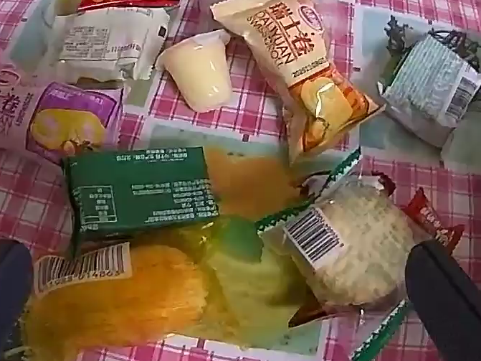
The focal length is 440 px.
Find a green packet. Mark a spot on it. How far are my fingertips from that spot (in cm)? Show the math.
Where the fingertips would meet: pixel (216, 231), depth ≈ 13.1 cm
Green packet: pixel (120, 195), depth ≈ 20.3 cm
Forward = object depth - fingertip depth = 20.3 - 13.1 = 7.2 cm
Right of the fingertips ≈ -4.5 cm
Down from the fingertips ≈ 0.3 cm
Total distance = √(forward² + right² + down²) = √(7.2² + (-4.5)² + 0.3²) = 8.5 cm
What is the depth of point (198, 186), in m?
0.220
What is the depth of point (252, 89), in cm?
27.8
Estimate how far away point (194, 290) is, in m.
0.181
